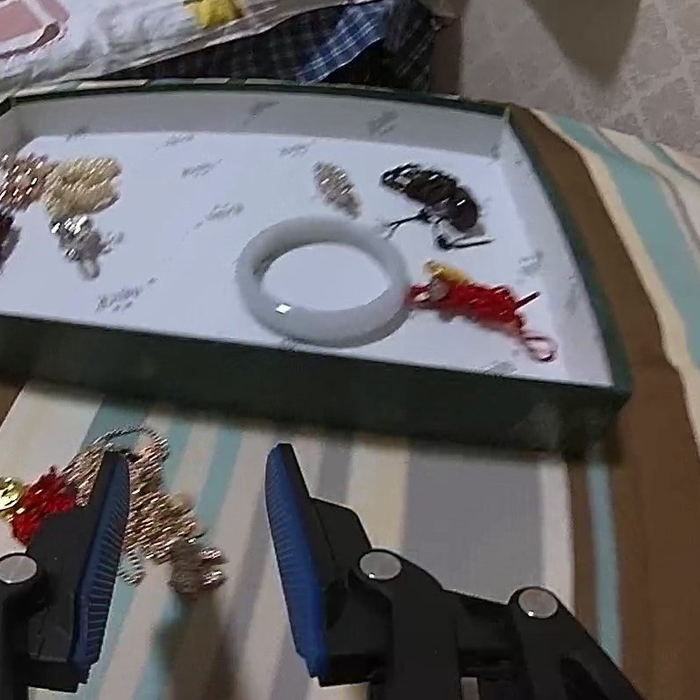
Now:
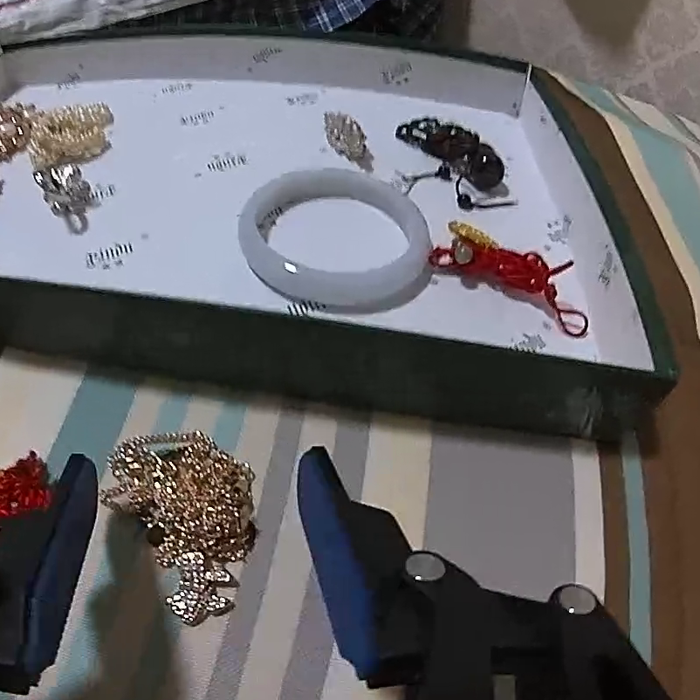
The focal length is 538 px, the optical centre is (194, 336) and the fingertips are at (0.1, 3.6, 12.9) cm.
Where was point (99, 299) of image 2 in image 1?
[113, 337]
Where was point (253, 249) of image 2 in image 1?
[249, 291]
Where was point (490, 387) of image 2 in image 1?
[457, 407]
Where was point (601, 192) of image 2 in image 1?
[570, 228]
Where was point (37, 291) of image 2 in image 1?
[56, 330]
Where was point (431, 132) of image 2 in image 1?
[413, 177]
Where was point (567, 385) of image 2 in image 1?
[528, 403]
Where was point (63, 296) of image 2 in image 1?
[80, 333]
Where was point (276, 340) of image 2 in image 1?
[269, 372]
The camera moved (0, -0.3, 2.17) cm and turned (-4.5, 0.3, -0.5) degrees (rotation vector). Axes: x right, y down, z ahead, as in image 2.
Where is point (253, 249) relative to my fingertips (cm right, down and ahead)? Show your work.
In image 1: (249, 291)
Lens distortion: small
With the camera's turn undone = (249, 291) rotated by (4.5, -0.3, 0.5) degrees = (247, 249)
Shift in x = 247 − 253 = -6 px, too small to triangulate
Depth by eye ≈ 18.3 cm
Right of the camera = (x − centre x) × depth / focal length = (253 − 194) × 18.3 / 538 = 2.0 cm
Down from the camera = (y − centre y) × depth / focal length = (249 − 336) × 18.3 / 538 = -3.0 cm
Offset = (right, down, depth) − fingertips = (2.0, -3.0, 18.3) − (0.1, 3.6, 12.9) = (1.9, -6.6, 5.4) cm
Between the fingers? no
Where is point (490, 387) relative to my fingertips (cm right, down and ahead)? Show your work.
In image 1: (457, 407)
Lens distortion: too large to triangulate
Depth by eye ≈ 12.2 cm
Right of the camera ≈ 7.5 cm
Down from the camera ≈ 1.3 cm
Offset = (right, down, depth) − fingertips = (7.5, 1.3, 12.2) − (0.1, 3.6, 12.9) = (7.4, -2.3, -0.7) cm
Between the fingers? no
